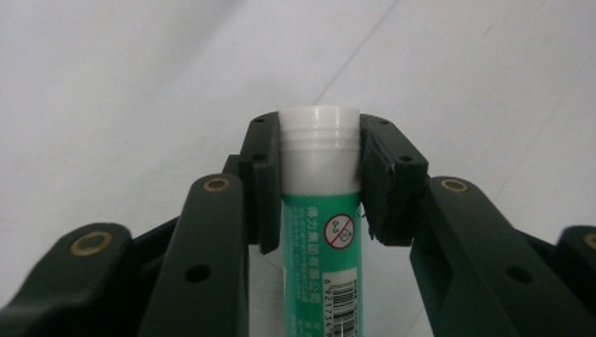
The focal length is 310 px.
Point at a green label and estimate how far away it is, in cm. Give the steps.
Position in the image: (321, 218)
Opposite edges: (284, 266), (360, 265)
Size in the image = √((360 - 284)² + (266 - 265)²) = 76 px
Physical size ≈ 2.1 cm
Depth = focal length × physical size / size in the image = 310 × 2.1 / 76 = 8.6 cm
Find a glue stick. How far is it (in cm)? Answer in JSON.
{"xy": [319, 136], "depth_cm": 8.1}
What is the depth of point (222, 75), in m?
0.137
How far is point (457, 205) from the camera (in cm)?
6.9
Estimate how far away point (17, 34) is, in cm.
13.2
